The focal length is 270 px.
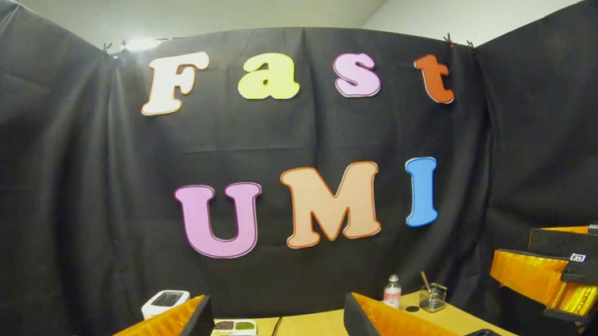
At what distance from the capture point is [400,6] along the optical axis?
1436mm

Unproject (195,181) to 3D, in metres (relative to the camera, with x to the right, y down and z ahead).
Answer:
(-0.353, 0.049, 0.845)

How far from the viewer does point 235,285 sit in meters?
0.809

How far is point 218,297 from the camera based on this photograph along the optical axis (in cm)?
79.6

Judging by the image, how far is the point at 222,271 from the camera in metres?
0.811

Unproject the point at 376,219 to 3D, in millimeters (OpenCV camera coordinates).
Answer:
(280, 205, 889)

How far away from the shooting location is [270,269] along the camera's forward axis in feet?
2.720

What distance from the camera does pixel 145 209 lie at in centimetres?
81.0

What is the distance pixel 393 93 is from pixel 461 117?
33.6cm

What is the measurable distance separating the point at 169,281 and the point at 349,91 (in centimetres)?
104.0

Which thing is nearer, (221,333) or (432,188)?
(221,333)

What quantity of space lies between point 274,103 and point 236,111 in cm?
13.8

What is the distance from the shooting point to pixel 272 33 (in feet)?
3.169

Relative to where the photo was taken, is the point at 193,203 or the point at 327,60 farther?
the point at 327,60

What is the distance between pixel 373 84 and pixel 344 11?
1274mm

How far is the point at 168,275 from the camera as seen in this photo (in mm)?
785

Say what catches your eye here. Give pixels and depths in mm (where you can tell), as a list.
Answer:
- glass jar [433, 297]
- small divided dish [232, 327]: 721 mm
- small bottle [393, 289]: 737 mm

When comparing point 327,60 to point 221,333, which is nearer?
point 221,333
